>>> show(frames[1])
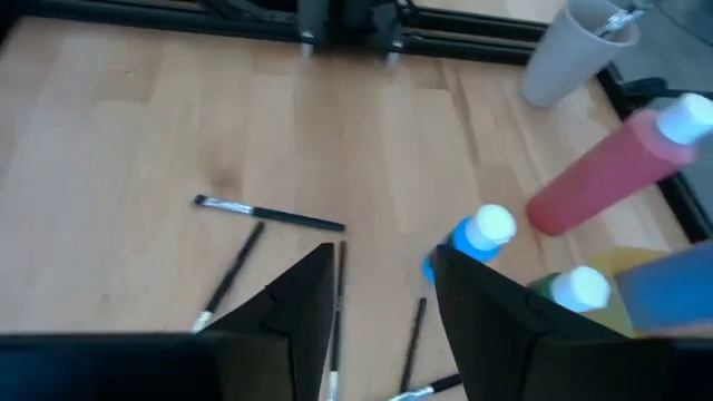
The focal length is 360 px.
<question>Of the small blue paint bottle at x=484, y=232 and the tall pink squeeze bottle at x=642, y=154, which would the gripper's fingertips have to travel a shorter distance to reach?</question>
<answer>The small blue paint bottle.</answer>
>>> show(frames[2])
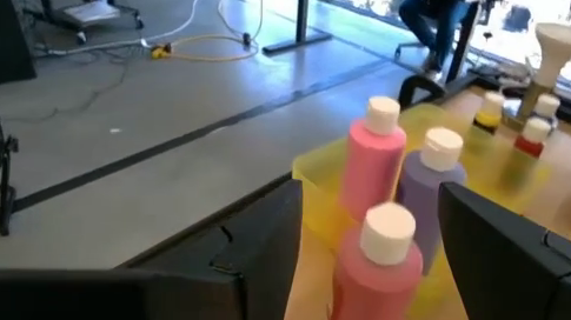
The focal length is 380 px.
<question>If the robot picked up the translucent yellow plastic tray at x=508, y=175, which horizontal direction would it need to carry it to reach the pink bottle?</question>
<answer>Left.</answer>
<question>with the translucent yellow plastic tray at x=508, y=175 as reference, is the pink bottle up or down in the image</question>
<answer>Down.</answer>
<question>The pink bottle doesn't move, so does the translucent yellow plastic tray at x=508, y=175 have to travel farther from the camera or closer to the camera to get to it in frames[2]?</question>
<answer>Closer.</answer>
